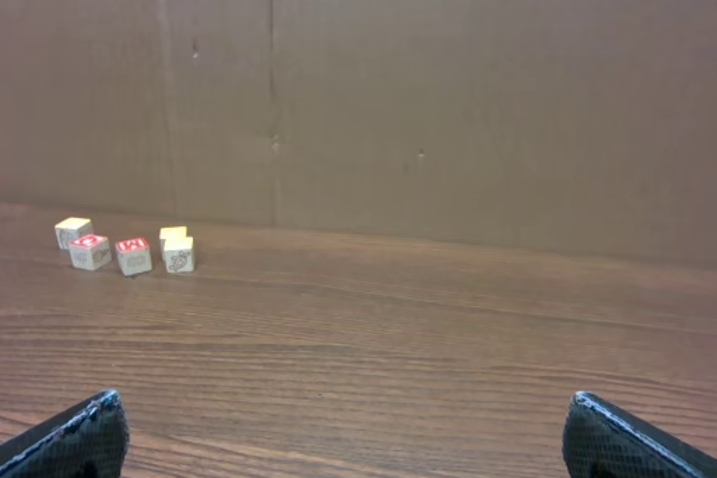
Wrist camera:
Edge to edge, the number block located at [90, 246] spans 0.042 metres.
Straight-line distance, the number block located at [90, 246] to the printed symbol located at [180, 259]: 0.101 metres.
From the lens, the number block located at [90, 246] is about 0.503 metres away.
